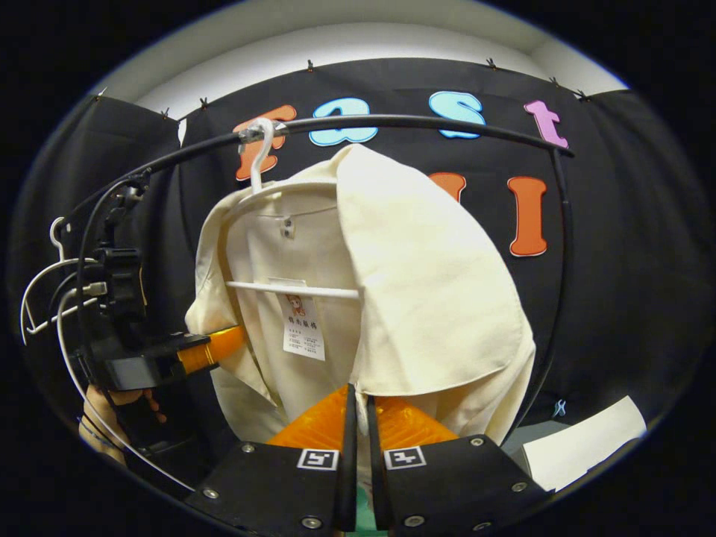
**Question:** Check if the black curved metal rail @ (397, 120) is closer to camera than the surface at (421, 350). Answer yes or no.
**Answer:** No.

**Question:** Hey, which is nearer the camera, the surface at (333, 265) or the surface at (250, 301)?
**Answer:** The surface at (333, 265).

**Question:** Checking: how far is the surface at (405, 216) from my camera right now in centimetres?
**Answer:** 12.1 centimeters.

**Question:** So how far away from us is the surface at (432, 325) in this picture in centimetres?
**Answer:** 10.7 centimeters.

